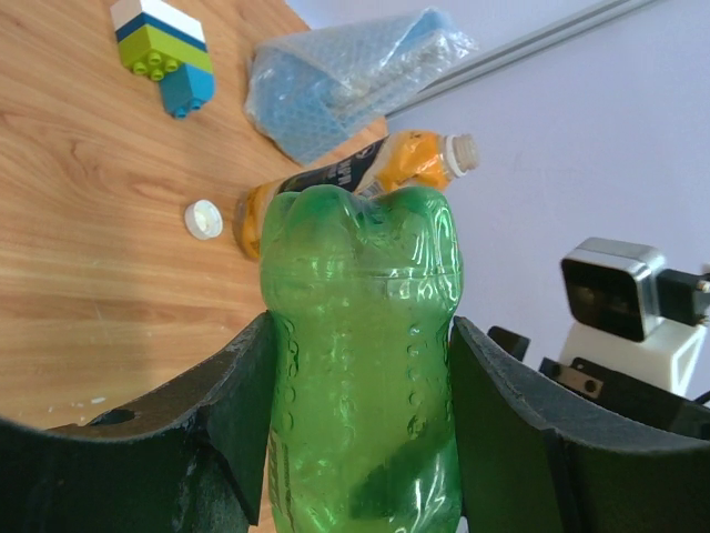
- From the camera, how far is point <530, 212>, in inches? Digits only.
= 32.4
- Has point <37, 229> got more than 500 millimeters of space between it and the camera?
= No.
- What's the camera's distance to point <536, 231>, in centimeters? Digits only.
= 81.4
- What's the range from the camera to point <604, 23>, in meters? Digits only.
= 0.798
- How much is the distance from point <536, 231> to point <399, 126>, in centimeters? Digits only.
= 35.0
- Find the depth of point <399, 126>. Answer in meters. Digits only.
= 0.968
